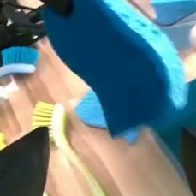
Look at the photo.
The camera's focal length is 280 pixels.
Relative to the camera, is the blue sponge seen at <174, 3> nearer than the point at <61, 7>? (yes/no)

no

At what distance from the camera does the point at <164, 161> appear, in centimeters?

37.7 cm

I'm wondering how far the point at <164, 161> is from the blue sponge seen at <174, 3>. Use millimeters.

219 mm

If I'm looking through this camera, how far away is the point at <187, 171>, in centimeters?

10.0 cm

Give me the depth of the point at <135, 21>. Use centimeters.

14.5 cm

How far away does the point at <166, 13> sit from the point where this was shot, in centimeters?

40.3 cm

